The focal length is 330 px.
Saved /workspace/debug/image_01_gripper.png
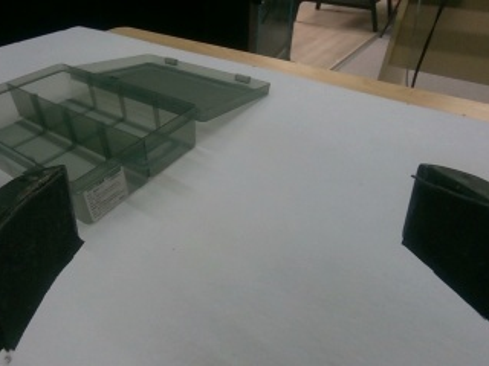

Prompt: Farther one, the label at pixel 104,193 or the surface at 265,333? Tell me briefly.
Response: The label at pixel 104,193 is the farther one.

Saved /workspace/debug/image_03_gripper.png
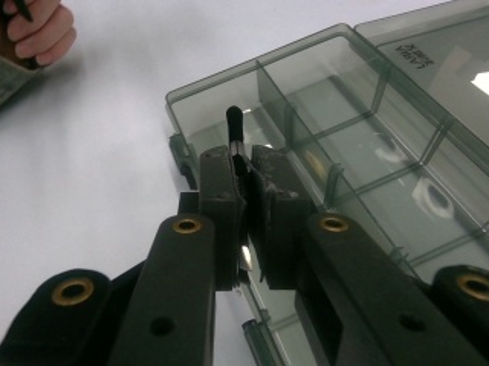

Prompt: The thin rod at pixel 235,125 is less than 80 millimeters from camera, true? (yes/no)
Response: no

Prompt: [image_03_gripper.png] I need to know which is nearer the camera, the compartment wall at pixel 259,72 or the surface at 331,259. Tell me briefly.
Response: The closer one is the surface at 331,259.

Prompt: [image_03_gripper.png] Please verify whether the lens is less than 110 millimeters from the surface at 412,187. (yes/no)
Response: no

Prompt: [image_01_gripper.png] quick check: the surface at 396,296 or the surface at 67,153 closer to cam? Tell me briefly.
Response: Closer: the surface at 396,296

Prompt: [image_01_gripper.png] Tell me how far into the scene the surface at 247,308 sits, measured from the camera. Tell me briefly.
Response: 185 millimeters, roughly.

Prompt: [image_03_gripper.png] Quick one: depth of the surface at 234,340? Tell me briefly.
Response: Its depth is about 170 millimeters.

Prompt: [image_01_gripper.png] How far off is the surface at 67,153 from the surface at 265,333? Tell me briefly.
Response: About 234 millimeters apart.

